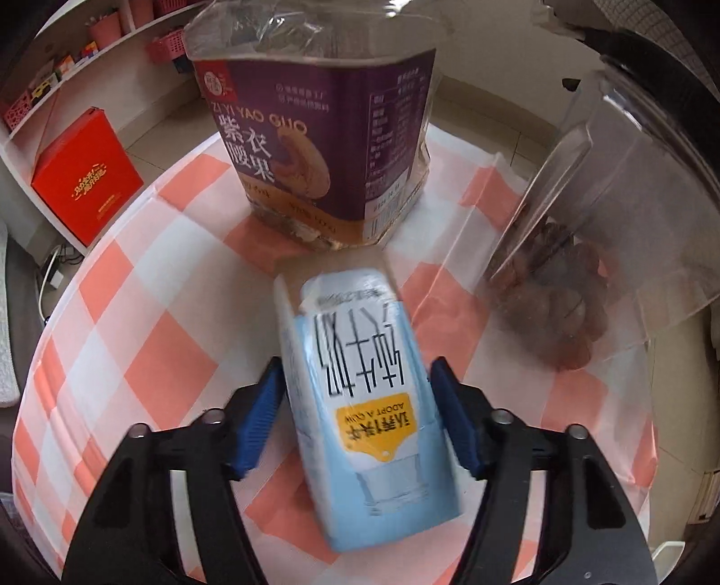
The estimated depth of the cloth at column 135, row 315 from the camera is 14.1 cm.
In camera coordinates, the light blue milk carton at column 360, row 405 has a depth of 9.0 cm.
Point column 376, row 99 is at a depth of 6.5 cm.
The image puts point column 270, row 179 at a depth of 12.1 cm.
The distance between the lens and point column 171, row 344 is 13.4 cm.
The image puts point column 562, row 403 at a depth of 12.2 cm.
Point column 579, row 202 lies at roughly 7.5 cm from the camera.
